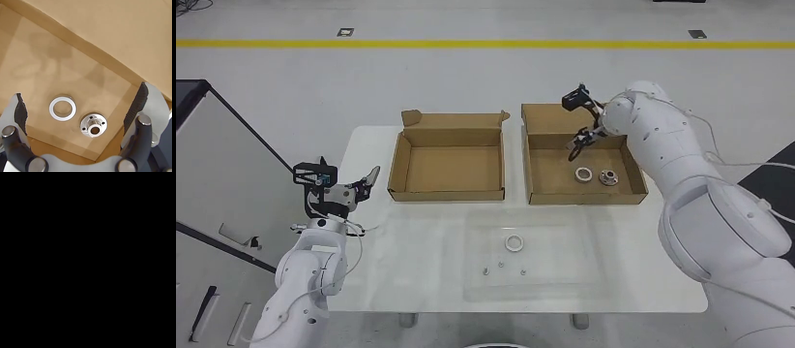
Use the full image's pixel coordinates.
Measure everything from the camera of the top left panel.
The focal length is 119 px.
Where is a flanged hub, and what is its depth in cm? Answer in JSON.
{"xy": [89, 122], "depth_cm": 23.8}
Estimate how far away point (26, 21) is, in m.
0.187
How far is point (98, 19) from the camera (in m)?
0.152
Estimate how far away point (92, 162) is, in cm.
27.6
